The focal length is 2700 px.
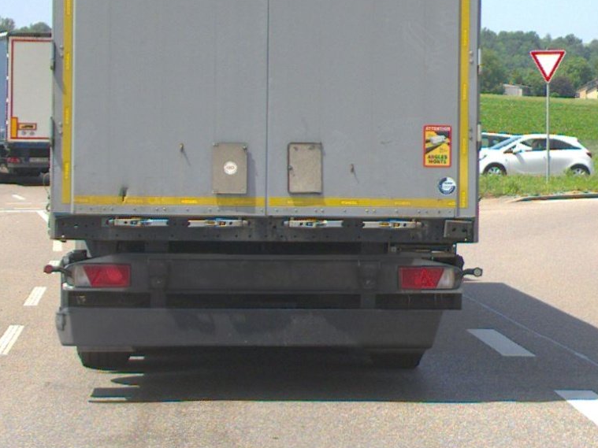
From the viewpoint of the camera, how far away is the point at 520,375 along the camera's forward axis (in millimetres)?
18419

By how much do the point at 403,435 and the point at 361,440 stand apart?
0.75ft

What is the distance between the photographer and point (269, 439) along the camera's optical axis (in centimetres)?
1448

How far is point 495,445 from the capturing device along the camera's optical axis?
14188 millimetres

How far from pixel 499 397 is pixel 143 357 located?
10.9 feet

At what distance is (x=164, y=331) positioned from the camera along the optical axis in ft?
51.7

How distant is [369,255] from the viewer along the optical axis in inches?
723

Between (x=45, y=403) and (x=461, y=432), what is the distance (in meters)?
2.49

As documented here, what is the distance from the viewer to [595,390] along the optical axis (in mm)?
17301

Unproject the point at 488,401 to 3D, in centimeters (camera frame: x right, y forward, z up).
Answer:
(115, 1633, -107)

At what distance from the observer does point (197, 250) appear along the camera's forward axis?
1850 centimetres

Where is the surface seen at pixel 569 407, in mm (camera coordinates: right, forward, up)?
(1600, 15932, -1078)

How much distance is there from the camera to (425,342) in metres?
15.8

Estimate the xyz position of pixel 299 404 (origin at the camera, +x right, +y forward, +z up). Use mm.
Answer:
(7, 16142, -1070)

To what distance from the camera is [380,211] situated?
51.4ft
